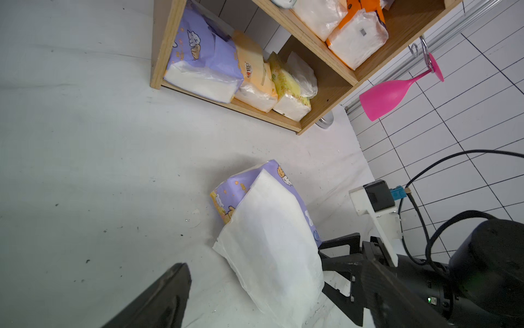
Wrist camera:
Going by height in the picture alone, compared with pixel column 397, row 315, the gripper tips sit higher.
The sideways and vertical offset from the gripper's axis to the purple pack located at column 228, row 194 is 1.8 inches to the left and 1.3 inches down.
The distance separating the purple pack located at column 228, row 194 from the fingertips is 4.7 inches.
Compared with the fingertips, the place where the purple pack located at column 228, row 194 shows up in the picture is higher.
